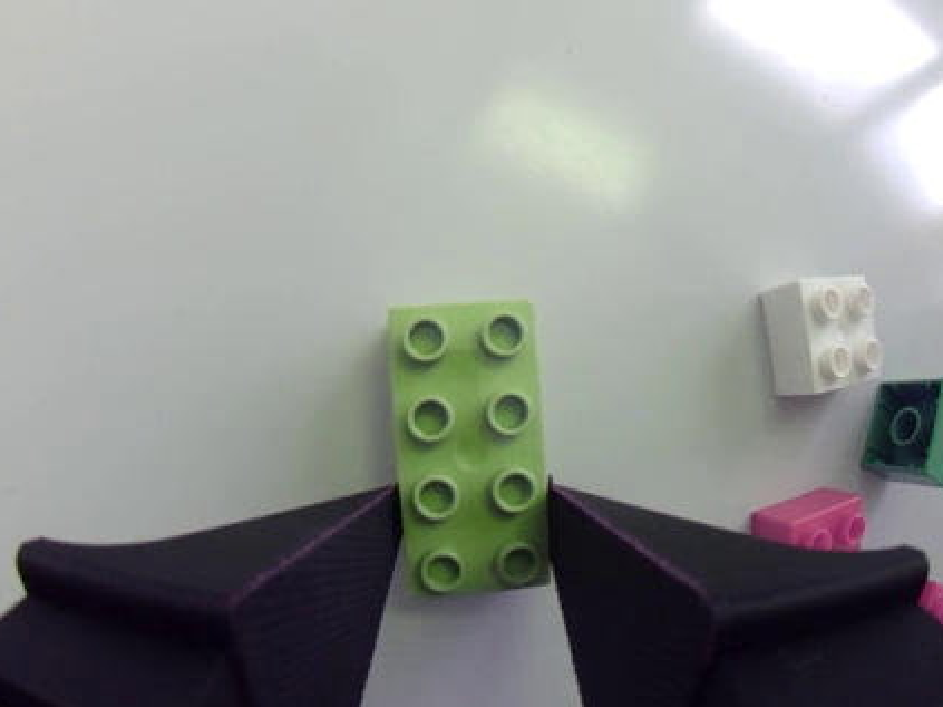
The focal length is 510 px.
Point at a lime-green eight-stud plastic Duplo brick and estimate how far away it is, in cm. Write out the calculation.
Location: (473, 424)
Edges: (459, 304), (479, 591)
Span in pixels = sqrt((479 - 459)**2 + (591 - 304)**2) = 288 px
True span ~ 6.1 cm
Depth = focal length * true span / span in pixels = 510 * 6.1 / 288 = 10.8 cm
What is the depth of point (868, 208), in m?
0.140
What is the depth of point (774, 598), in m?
0.040
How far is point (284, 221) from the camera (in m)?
0.122
